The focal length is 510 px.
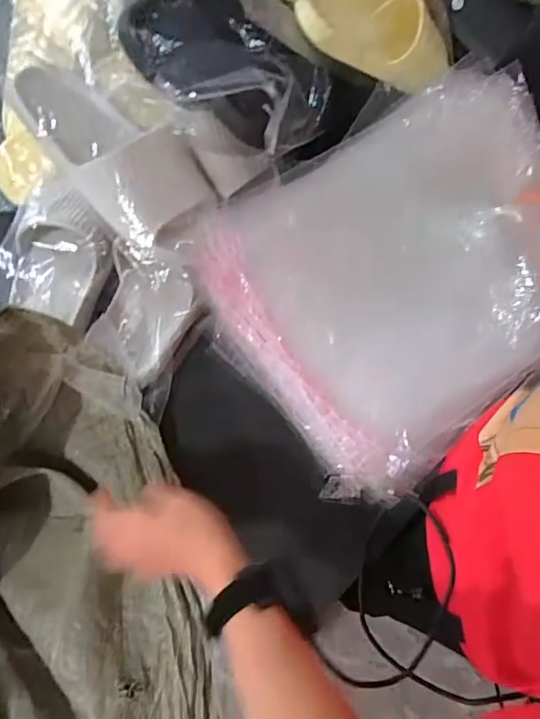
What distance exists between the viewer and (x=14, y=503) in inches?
21.35

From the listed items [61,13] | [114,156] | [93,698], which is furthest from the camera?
[61,13]

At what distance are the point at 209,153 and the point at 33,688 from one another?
569 millimetres

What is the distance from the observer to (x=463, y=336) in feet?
1.81

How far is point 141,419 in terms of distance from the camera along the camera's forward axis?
56.2 cm

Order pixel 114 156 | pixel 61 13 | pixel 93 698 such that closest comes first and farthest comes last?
1. pixel 93 698
2. pixel 114 156
3. pixel 61 13

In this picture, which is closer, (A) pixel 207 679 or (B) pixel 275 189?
(A) pixel 207 679

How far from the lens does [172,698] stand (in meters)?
0.47

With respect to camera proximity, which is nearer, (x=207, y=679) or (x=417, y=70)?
(x=207, y=679)

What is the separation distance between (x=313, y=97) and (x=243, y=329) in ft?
0.94

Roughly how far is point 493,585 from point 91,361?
17.87 inches

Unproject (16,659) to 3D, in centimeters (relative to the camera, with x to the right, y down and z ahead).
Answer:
(-24.1, 29.3, 50.0)

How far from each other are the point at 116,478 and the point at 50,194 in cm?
32.0

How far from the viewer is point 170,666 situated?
48.3cm

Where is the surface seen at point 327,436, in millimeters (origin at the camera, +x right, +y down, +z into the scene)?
(63, 84, 525)

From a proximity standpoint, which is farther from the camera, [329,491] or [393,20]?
[393,20]

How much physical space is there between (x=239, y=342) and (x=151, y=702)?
0.37m

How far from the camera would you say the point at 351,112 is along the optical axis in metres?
0.62

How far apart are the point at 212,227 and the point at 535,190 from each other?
14.43 inches

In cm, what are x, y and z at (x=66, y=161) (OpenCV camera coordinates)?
(-20.9, -20.5, 58.7)

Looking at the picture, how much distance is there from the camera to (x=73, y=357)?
57.0 cm

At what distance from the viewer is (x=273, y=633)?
0.34m

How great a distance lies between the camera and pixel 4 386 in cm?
57.8
